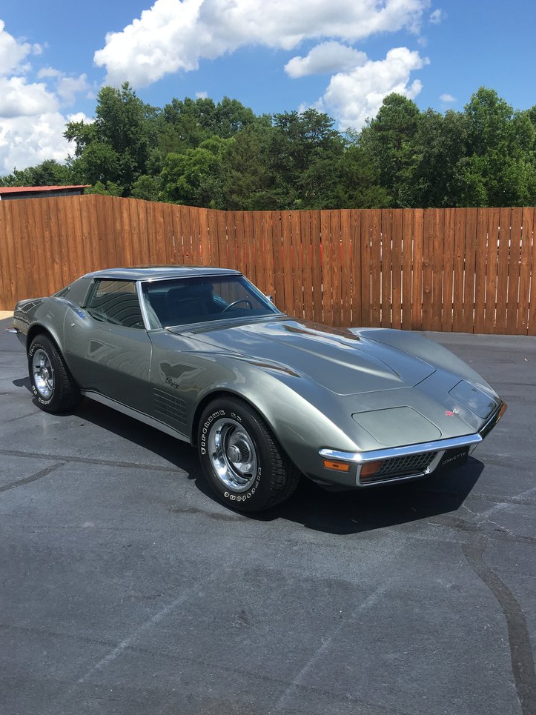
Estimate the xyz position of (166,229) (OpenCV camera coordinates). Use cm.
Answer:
(-198, -250, 1269)

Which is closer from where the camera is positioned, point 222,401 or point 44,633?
point 44,633

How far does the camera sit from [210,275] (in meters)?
5.49

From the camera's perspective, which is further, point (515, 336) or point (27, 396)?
point (515, 336)

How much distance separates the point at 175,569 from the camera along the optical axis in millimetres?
3343

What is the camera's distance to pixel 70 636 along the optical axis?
277 cm

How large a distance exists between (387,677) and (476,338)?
29.0ft

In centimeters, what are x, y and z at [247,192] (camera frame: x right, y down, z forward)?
(-179, -1424, 5626)

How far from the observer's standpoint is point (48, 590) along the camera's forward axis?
10.3ft

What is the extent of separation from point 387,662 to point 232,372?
192cm

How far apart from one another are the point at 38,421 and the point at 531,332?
26.7 feet

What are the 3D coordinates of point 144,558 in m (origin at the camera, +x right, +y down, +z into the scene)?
(-0.66, 1.07, 3.46)

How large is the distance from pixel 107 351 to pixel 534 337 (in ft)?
26.1

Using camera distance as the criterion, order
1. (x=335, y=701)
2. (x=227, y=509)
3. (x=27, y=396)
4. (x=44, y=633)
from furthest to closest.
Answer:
(x=27, y=396), (x=227, y=509), (x=44, y=633), (x=335, y=701)

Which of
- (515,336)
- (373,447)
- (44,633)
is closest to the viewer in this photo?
(44,633)

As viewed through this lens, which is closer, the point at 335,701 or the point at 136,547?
the point at 335,701

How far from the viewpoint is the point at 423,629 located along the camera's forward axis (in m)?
2.80

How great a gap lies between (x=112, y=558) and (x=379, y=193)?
51.9 meters

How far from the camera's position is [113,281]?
18.2ft

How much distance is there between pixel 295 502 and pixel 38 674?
200 centimetres

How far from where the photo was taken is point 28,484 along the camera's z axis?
14.9ft

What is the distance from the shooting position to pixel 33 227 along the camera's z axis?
13016mm

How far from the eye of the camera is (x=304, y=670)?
2529 millimetres
